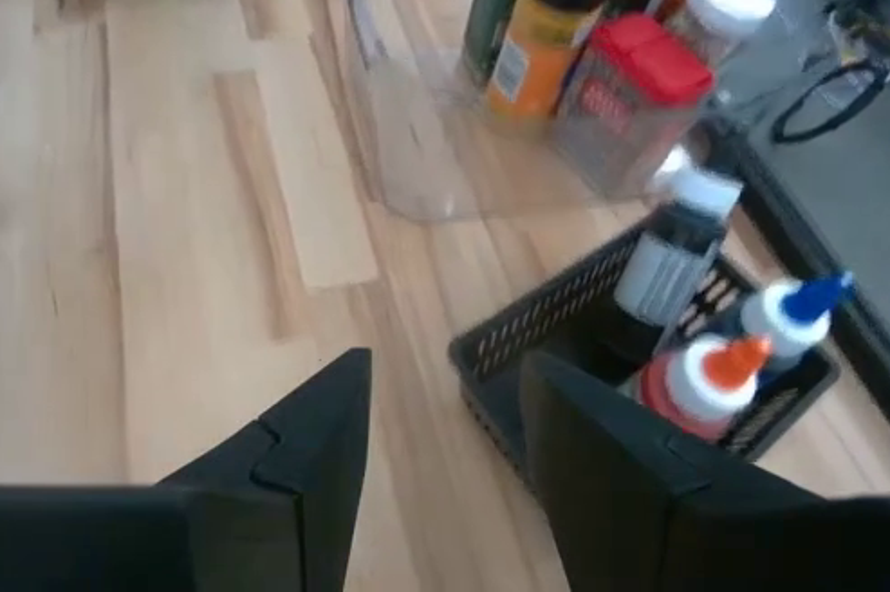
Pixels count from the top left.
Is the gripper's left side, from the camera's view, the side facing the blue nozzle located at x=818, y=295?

No

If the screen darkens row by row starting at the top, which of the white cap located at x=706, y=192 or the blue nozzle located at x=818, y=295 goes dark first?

The white cap

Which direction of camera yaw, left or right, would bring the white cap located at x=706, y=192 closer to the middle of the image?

Right

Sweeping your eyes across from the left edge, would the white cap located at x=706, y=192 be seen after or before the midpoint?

After

